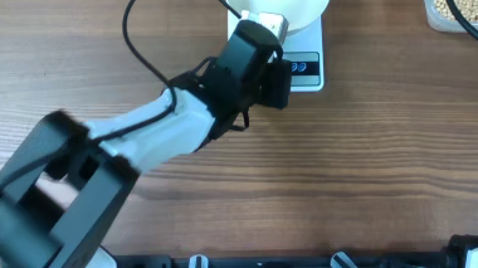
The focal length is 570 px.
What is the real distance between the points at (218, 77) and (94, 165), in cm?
24.4
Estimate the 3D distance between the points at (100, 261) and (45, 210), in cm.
18.6
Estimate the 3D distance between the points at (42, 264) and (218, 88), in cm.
31.2
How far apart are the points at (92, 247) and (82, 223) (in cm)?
3.4
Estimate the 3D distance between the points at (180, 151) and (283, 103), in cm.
22.9
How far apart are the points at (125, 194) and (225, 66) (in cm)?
26.6
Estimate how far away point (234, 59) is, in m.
0.682
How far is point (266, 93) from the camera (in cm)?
79.5
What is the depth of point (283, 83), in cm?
79.5
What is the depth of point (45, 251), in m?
0.444
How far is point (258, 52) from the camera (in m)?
0.685
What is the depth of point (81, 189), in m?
0.492
